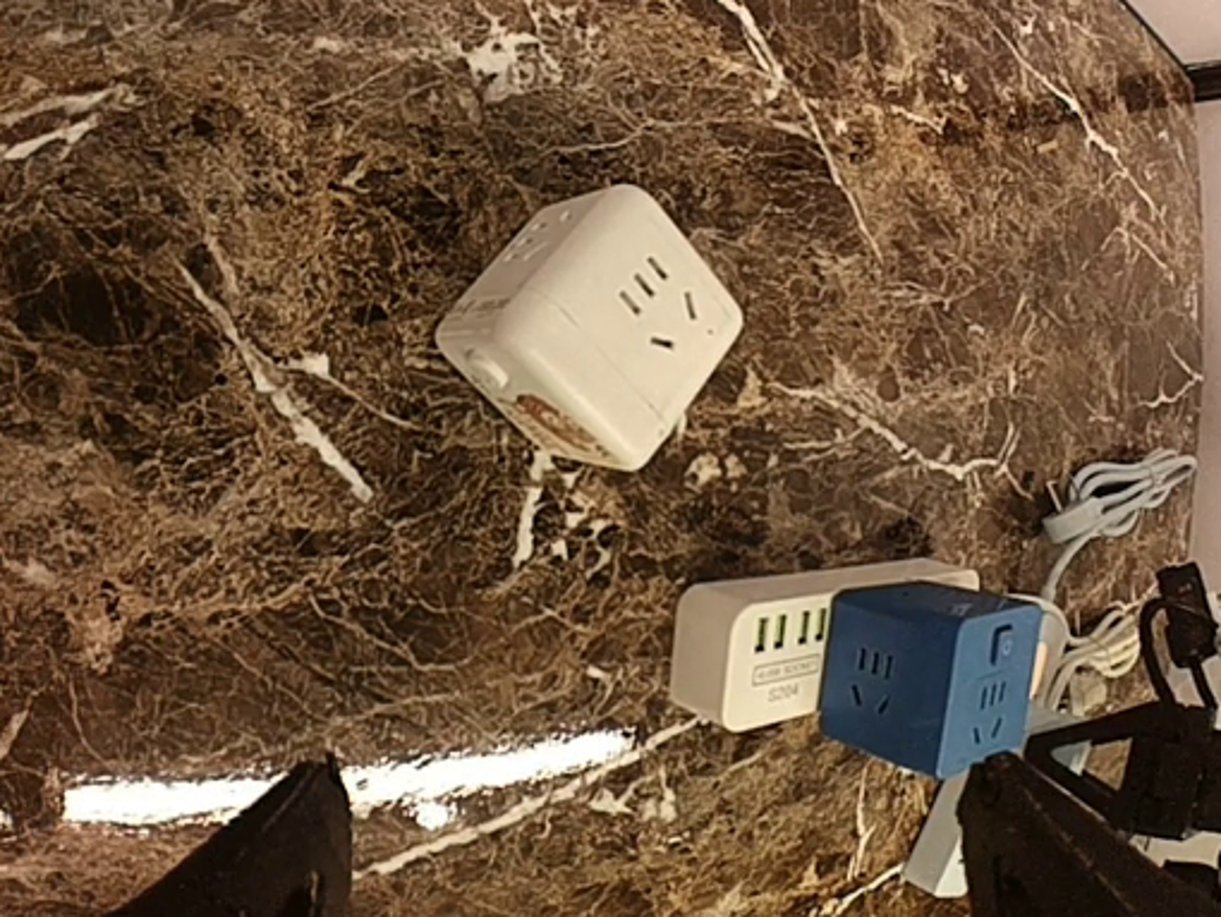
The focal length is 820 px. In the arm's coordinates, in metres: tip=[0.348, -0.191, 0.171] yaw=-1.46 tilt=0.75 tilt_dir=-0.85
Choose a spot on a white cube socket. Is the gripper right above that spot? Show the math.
White cube socket: at (602, 322)
Spot straight below the gripper: (328, 565)
Offset right in the picture ≈ 0.058 m
Offset up in the picture ≈ 0.067 m
Picture right, in the arm's axes = (cos(yaw), sin(yaw)) = (cos(-1.46), sin(-1.46)) = (0.111, -0.994)
Picture up, in the arm's axes = (-sin(yaw), cos(yaw)) = (0.994, 0.111)
Move = offset right × picture right + offset up × picture up = 0.058 × (0.111, -0.994) + 0.067 × (0.994, 0.111) = (0.073, -0.050) m
New position = tip + move = (0.348, -0.191) + (0.073, -0.050) = (0.421, -0.241) m
Distance to move = √(0.073² + (-0.050)²) = 0.088 m
Lined up (within 0.02 m)? 0.088 ≥ 0.02, so no
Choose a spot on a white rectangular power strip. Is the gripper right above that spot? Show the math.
White rectangular power strip: at (750, 638)
Spot straight below the gripper: (328, 565)
Offset right in the picture ≈ 0.135 m
Offset up in the picture ≈ -0.039 m
Picture right, in the arm's axes = (cos(yaw), sin(yaw)) = (cos(-1.46), sin(-1.46)) = (0.111, -0.994)
Picture up, in the arm's axes = (-sin(yaw), cos(yaw)) = (0.994, 0.111)
Move = offset right × picture right + offset up × picture up = 0.135 × (0.111, -0.994) + (-0.039) × (0.994, 0.111) = (-0.024, -0.139) m
New position = tip + move = (0.348, -0.191) + (-0.024, -0.139) = (0.324, -0.330) m
Distance to move = √((-0.024)² + (-0.139)²) = 0.141 m
Lined up (within 0.02 m)? 0.141 ≥ 0.02, so no
